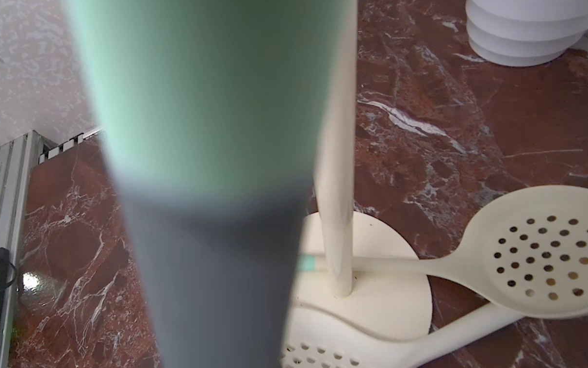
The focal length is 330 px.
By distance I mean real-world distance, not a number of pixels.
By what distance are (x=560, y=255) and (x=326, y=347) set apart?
0.180m

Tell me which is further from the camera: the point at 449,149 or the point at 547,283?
the point at 449,149

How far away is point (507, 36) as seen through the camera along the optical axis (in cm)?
37.3

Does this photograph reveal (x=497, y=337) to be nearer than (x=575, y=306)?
No

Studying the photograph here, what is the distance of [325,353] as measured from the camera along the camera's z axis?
0.290m

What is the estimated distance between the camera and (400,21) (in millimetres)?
475

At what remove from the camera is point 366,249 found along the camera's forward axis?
0.333 m

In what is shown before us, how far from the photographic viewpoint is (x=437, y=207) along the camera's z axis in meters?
0.349

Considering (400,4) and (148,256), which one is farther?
(400,4)

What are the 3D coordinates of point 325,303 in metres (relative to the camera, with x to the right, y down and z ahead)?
(0.023, 0.098, 0.316)

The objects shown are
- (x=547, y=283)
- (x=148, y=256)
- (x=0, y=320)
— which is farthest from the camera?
(x=0, y=320)

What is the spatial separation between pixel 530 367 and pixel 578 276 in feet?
0.229

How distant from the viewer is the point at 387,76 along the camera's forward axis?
0.433 metres

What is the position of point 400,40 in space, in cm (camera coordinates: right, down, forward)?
(13.5, -18.0, 45.9)

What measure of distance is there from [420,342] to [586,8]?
0.995ft

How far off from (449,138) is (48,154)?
0.590 m

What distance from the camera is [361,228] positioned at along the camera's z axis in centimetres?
34.3

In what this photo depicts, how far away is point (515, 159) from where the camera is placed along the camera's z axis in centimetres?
36.1

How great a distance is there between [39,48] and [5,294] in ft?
1.088

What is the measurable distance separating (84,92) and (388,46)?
0.489 m

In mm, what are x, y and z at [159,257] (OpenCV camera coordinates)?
(-17, 8, 39)

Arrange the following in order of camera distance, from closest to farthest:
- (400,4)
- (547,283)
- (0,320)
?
(547,283) < (0,320) < (400,4)

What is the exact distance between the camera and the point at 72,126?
0.537 meters
